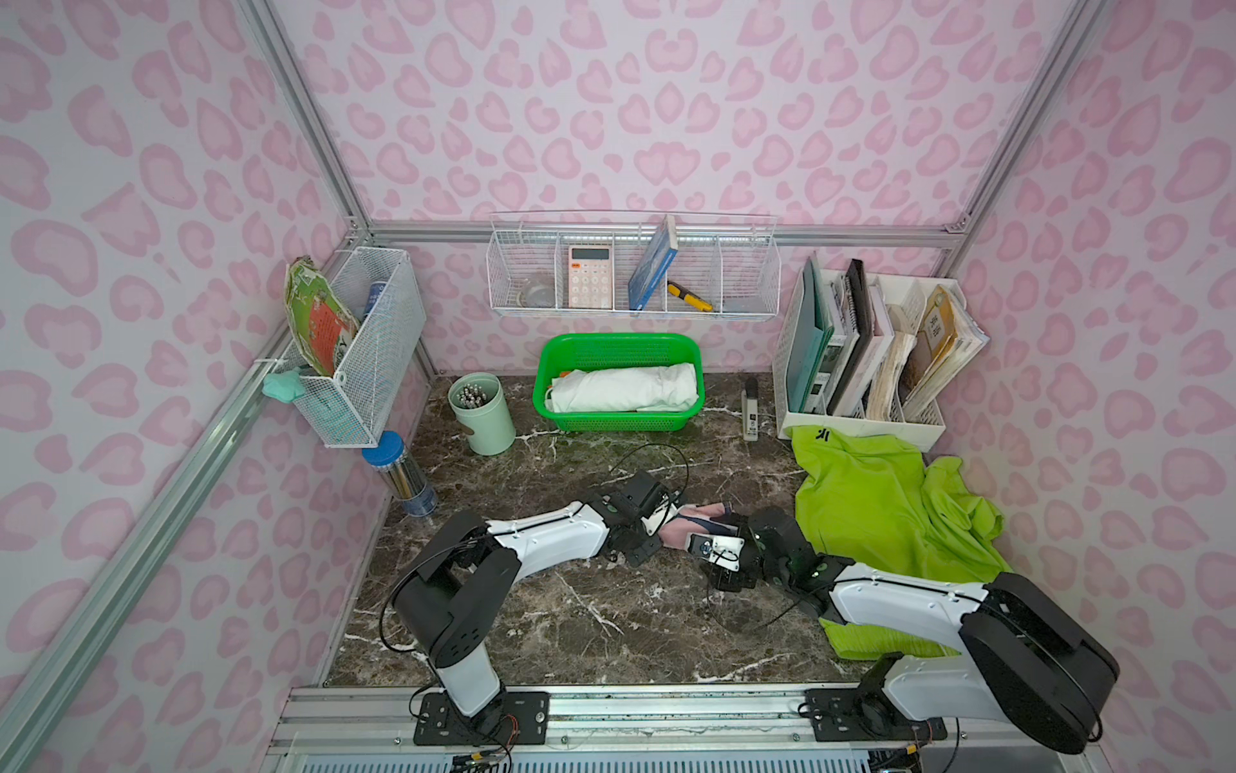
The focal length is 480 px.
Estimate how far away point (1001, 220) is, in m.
0.899
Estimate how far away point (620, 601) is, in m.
0.871
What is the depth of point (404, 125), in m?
0.832
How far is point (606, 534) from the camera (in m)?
0.640
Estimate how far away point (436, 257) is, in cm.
103.9
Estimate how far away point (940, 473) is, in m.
0.982
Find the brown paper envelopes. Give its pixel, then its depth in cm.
(948, 341), 92.9 cm
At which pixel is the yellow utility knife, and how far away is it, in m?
(691, 299), 0.993 m
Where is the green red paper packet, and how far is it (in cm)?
(322, 325), 77.4 cm
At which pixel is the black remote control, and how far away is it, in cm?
(750, 428), 107.9 cm
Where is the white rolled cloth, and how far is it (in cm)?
(665, 388), 102.5 cm
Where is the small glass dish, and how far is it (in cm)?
(538, 294), 95.5 cm
